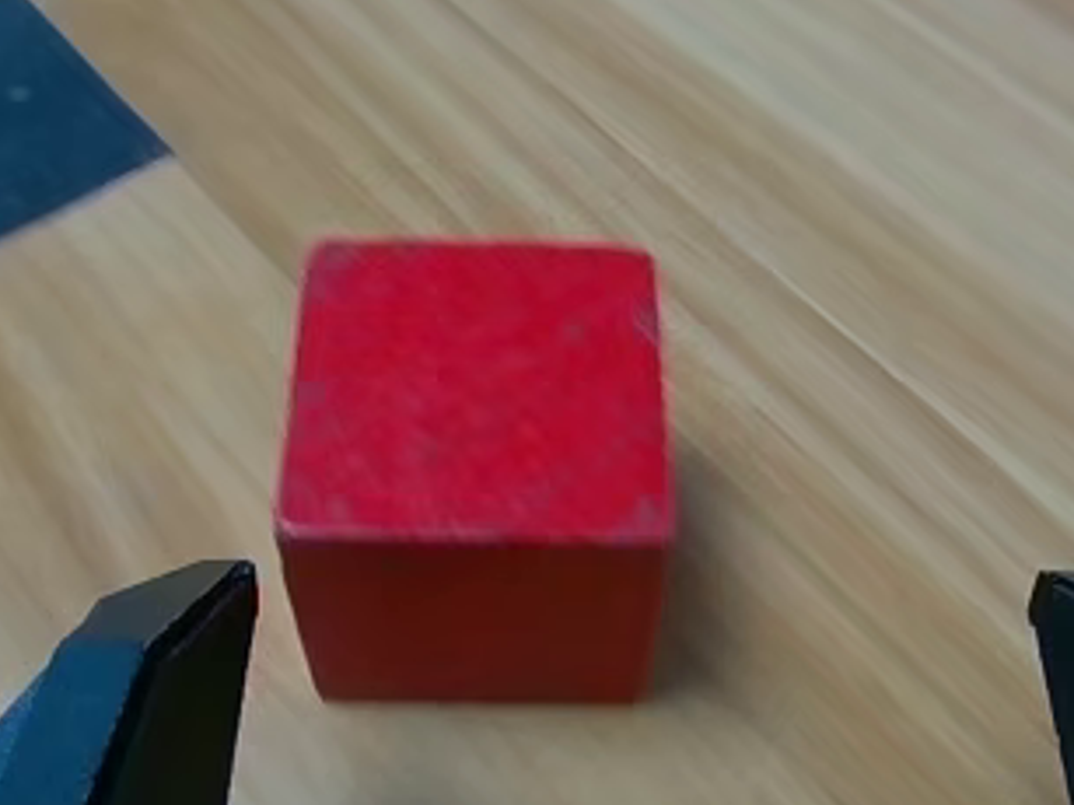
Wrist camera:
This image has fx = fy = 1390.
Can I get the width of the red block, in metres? I'd say 0.039 meters.
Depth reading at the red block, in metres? Depth: 0.137 meters.
